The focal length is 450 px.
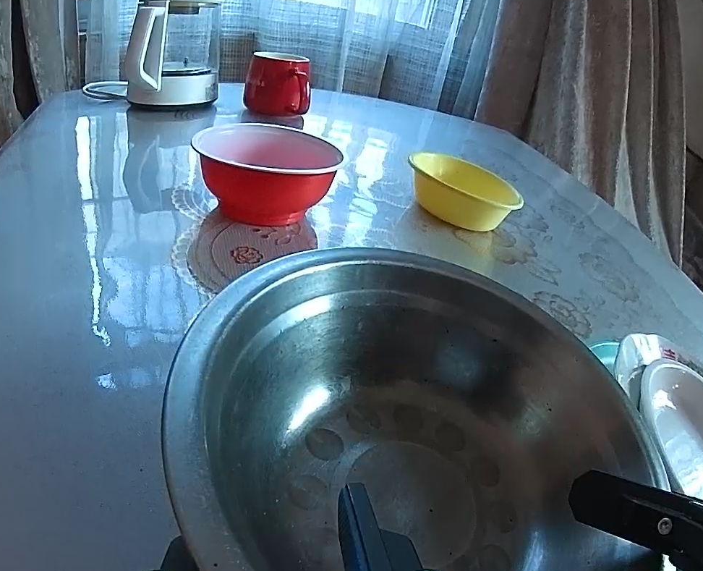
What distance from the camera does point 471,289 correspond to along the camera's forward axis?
7.32 inches

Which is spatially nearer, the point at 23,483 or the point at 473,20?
the point at 23,483

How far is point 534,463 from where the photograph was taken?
167 millimetres

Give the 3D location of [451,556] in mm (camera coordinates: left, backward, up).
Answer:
(-40, -137, -95)

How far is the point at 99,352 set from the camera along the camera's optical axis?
0.622 feet

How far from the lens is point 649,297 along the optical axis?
1.445 feet

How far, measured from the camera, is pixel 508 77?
1057 mm

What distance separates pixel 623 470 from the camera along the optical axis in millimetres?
139

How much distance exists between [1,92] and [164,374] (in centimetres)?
88.0

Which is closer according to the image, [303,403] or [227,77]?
[303,403]

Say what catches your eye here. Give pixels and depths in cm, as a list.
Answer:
- steel bowl (408,425): 17.9 cm
- desk (2,381): 15.9 cm

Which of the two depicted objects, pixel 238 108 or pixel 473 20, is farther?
pixel 473 20

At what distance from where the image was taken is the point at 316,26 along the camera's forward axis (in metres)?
0.961

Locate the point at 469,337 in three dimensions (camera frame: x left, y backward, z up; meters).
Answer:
(-0.052, -0.188, -0.021)

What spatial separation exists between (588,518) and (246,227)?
27.5 cm

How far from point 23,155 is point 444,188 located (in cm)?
42.8

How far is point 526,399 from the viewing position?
0.593ft

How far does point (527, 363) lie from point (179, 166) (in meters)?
0.345
